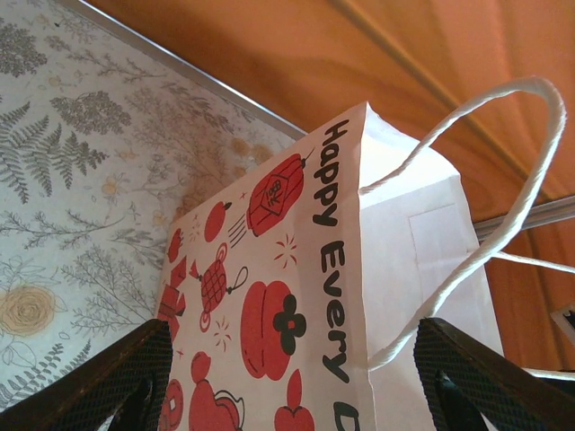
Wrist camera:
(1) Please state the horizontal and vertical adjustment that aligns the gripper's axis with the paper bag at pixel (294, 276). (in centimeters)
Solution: 0.1 cm to the right; 4.3 cm down.
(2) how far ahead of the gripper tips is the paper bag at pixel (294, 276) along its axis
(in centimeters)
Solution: 8.5 cm.
